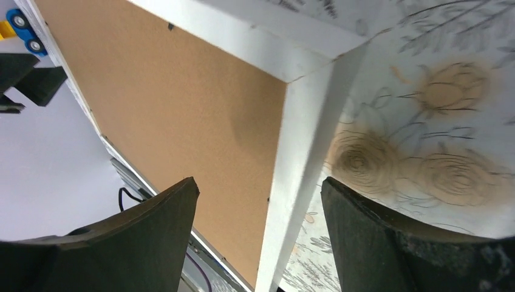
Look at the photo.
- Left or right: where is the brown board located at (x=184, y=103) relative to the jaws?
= left
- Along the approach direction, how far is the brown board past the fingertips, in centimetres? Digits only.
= 7
